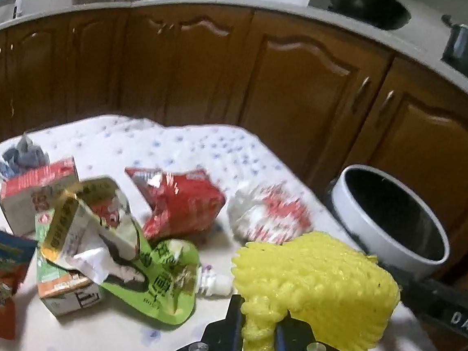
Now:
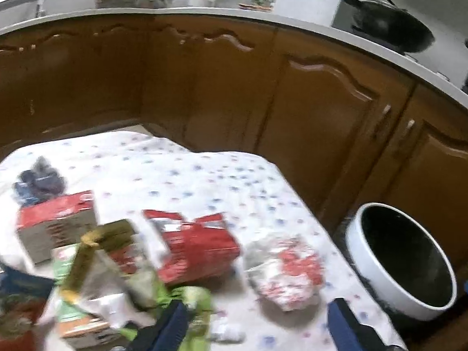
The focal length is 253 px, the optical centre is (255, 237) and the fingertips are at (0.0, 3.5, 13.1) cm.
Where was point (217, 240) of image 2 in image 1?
[200, 189]
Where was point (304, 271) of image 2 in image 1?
[289, 212]
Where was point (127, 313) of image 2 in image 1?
[108, 267]
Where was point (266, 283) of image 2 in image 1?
[252, 227]
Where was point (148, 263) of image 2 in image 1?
[131, 217]
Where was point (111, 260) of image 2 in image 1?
[93, 212]
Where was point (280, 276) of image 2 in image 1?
[265, 219]
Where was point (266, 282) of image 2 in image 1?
[252, 226]
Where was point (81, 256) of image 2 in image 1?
[61, 209]
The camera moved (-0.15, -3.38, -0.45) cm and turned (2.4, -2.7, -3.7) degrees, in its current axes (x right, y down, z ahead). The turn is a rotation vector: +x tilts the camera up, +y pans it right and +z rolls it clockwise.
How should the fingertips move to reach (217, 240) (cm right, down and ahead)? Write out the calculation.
Same point in image 1: (200, 189)
Lens distortion: small
With the camera's turn undone = (200, 189) rotated by (-2.4, 2.7, 3.7) degrees = (216, 197)
Shift in y = 197 - 240 = -43 px
Pixels from centre = 197 - 237 = -40 px
Depth = (focal length * move down - pixels from centre * move ahead) / shift = (253 * (-3.38) - (-40) * (-0.45)) / (-43) = (-855.14 - 18) / (-43) = -873.14 / (-43) = 20.3 cm
Right of the camera = (x - centre x) * depth / focal length = (217 - 255) * 20.3 / 253 = -3.0 cm
Down from the camera = (y - centre y) * depth / focal length = (240 - 237) * 20.3 / 253 = 0.2 cm
From the fingertips = (right, down, depth) - fingertips = (-3.0, 0.2, 20.3) - (0.0, 3.5, 13.1) = (-3.0, -3.3, 7.2) cm
Between the fingers? no
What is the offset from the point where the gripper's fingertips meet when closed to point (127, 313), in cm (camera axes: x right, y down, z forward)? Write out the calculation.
Same point in image 1: (108, 267)
Lens distortion: too large to triangulate
Depth by eye: about 15.8 cm
Right of the camera: about -9.1 cm
Down from the camera: about 5.4 cm
From the fingertips = (right, down, depth) - fingertips = (-9.1, 5.4, 15.8) - (0.0, 3.5, 13.1) = (-9.1, 1.9, 2.7) cm
Between the fingers? no
